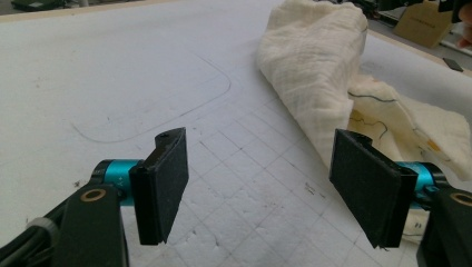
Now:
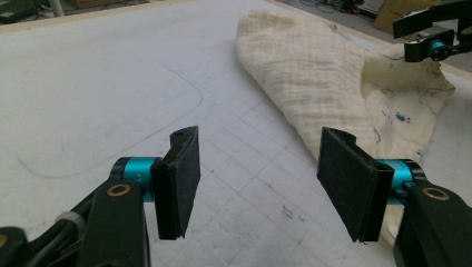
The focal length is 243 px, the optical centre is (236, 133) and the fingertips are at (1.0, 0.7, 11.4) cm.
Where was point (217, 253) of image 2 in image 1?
[246, 216]
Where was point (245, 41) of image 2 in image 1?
[269, 35]
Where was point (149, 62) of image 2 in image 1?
[181, 50]
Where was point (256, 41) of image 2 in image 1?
[278, 37]
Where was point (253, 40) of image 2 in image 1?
[276, 35]
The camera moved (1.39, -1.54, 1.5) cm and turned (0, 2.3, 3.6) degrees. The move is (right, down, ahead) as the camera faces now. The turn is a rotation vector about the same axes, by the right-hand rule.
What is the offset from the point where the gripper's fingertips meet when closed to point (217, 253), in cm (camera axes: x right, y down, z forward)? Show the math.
In image 1: (246, 216)
Lens distortion: small
With the camera's turn undone = (246, 216) rotated by (0, -2.3, -3.6) degrees = (241, 215)
Disparity in y = 215 − 253 = -38 px
Pixels from centre = 215 − 133 = 82 px
Depth = (focal length × move down − pixels from centre × move ahead) / disparity = (243 × (-1.54) − 82 × 1.5) / (-38) = (-374.22 − 123) / (-38) = -497.22 / (-38) = 13.1 cm
Right of the camera = (x − centre x) × depth / focal length = (217 − 236) × 13.1 / 243 = -1.0 cm
Down from the camera = (y − centre y) × depth / focal length = (253 − 133) × 13.1 / 243 = 6.5 cm
From the fingertips = (right, down, depth) − fingertips = (-1.0, 6.5, 13.1) − (1.0, 0.7, 11.4) = (-2.0, 5.8, 1.7) cm
Between the fingers? no
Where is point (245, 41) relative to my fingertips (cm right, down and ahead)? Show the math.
In image 1: (269, 35)
Lens distortion: small
With the camera's turn undone = (269, 35) rotated by (0, -2.3, -3.6) degrees = (253, 34)
Disparity in x = 253 − 245 = 8 px, too small to triangulate
Estimated depth ≈ 27.6 cm
Right of the camera = (x − centre x) × depth / focal length = (245 − 236) × 27.6 / 243 = 1.0 cm
Down from the camera = (y − centre y) × depth / focal length = (41 − 133) × 27.6 / 243 = -10.4 cm
From the fingertips = (right, down, depth) − fingertips = (1.0, -10.4, 27.6) − (1.0, 0.7, 11.4) = (0.0, -11.1, 16.2) cm
Between the fingers? no
